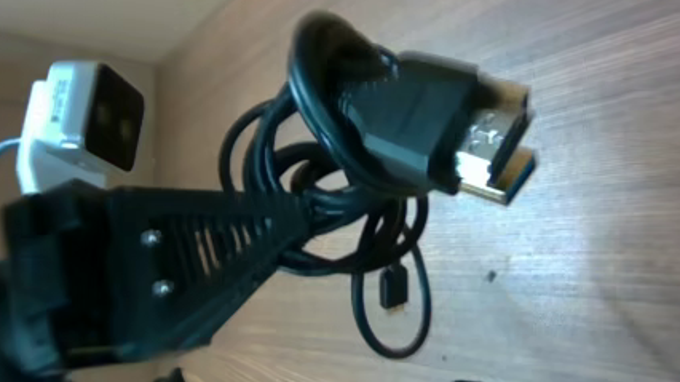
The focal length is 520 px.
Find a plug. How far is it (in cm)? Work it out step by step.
Pixel: (439, 117)
Edges: (340, 106), (517, 142)
Span in pixels = √((517 − 340)² + (142 − 106)²) = 181 px
True span ≈ 5.7 cm
Depth = focal length × true span / span in pixels = 520 × 5.7 / 181 = 16.4 cm
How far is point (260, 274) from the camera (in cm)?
20.9
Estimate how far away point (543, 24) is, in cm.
36.4
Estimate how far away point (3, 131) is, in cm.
83.2
